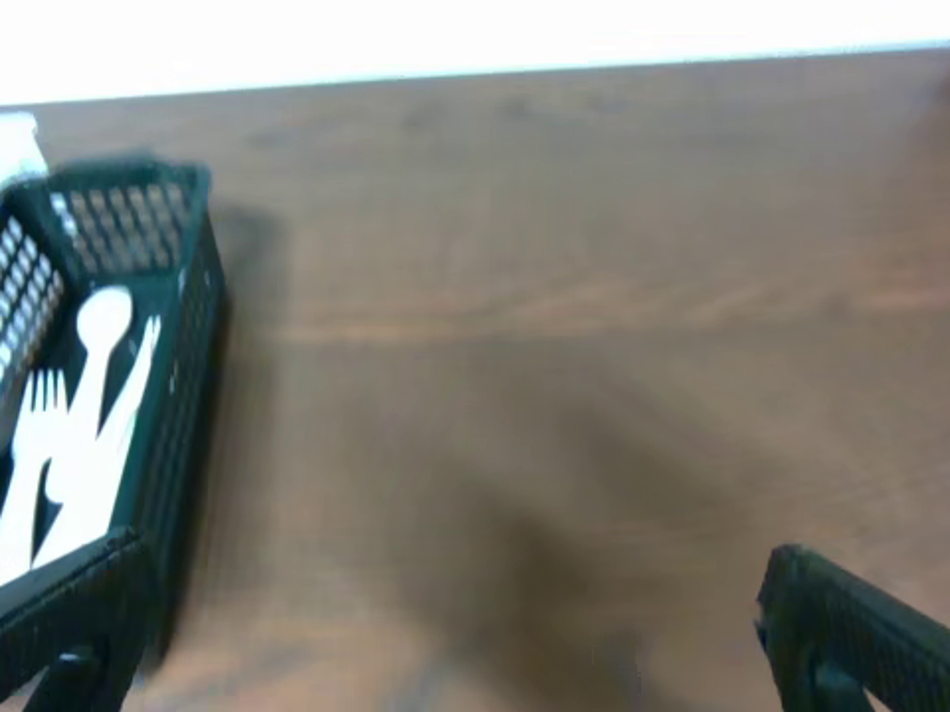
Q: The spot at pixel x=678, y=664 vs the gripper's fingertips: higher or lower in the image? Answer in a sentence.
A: The spot at pixel x=678, y=664 is lower in the image.
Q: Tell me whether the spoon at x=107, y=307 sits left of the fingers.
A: Yes.
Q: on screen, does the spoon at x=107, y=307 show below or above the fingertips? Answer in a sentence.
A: In the picture, the spoon at x=107, y=307 is above the fingertips.
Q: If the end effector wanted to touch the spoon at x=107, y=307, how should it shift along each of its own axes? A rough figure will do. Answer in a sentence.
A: It's 23 cm to the left, 8 cm down and 32 cm forward.
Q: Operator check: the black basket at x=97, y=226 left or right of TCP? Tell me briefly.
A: Left.
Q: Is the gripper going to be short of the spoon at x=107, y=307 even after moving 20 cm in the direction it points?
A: Yes.
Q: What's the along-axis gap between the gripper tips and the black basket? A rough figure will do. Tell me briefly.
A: About 33 cm.
